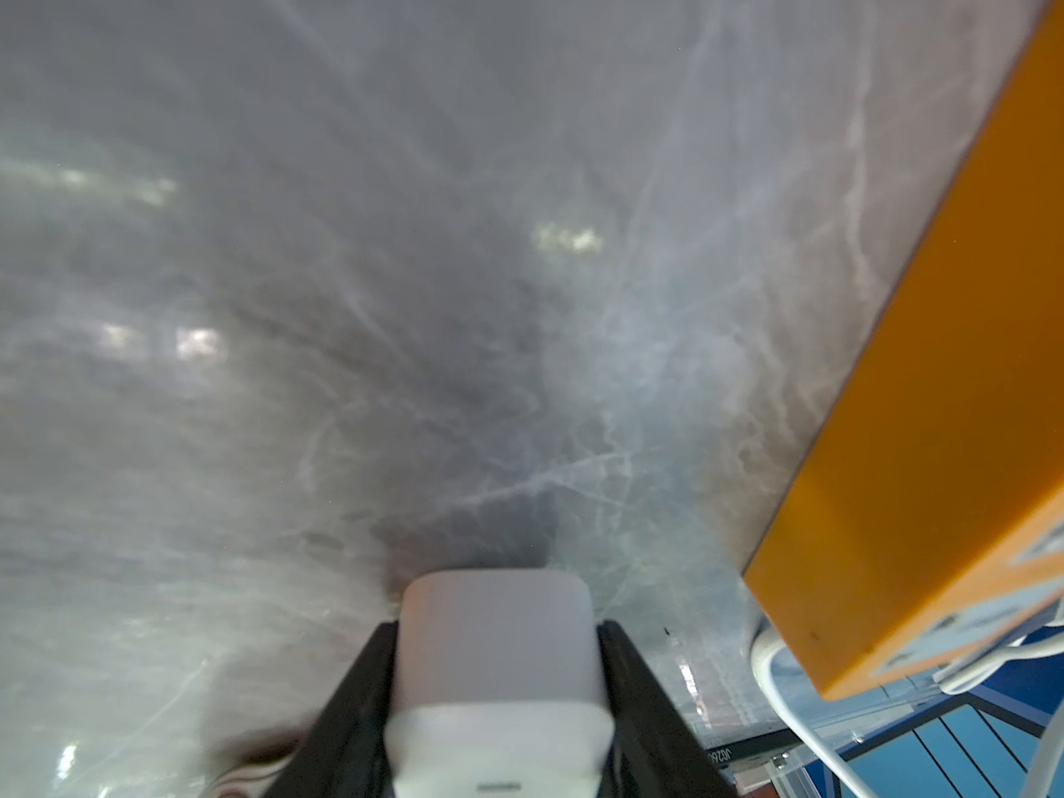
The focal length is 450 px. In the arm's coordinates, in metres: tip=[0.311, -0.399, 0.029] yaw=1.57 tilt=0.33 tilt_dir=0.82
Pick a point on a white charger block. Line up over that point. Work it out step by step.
White charger block: pixel (496, 622)
Going straight down, the gripper lands at: (501, 645)
Error right in the picture ≈ -0.002 m
Error up in the picture ≈ 0.017 m
Picture right, in the arm's axes = (cos(yaw), sin(yaw)) = (cos(1.57), sin(1.57)) = (0.001, 1.000)
Picture up, in the arm's axes = (-sin(yaw), cos(yaw)) = (-1.000, 0.001)
Move = error right × picture right + error up × picture up = -0.002 × (0.001, 1.000) + 0.017 × (-1.000, 0.001) = (-0.017, -0.002) m
Goal = tip + move = (0.311, -0.399) + (-0.017, -0.002) = (0.294, -0.401) m
Length of the move = √((-0.017)² + (-0.002)²) = 0.017 m
Lined up already (within 0.02 m)? 0.017 < 0.02, so yes
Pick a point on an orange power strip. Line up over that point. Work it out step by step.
Orange power strip: pixel (948, 414)
Going straight down, the gripper lands at: (501, 645)
Error right in the picture ≈ 0.069 m
Error up in the picture ≈ 0.053 m
Picture right, in the arm's axes = (cos(yaw), sin(yaw)) = (cos(1.57), sin(1.57)) = (0.001, 1.000)
Picture up, in the arm's axes = (-sin(yaw), cos(yaw)) = (-1.000, 0.001)
Move = error right × picture right + error up × picture up = 0.069 × (0.001, 1.000) + 0.053 × (-1.000, 0.001) = (-0.053, 0.069) m
Goal = tip + move = (0.311, -0.399) + (-0.053, 0.069) = (0.258, -0.330) m
Length of the move = √((-0.053)² + 0.069²) = 0.087 m
Lined up already (within 0.02 m)? 0.087 ≥ 0.02, so no
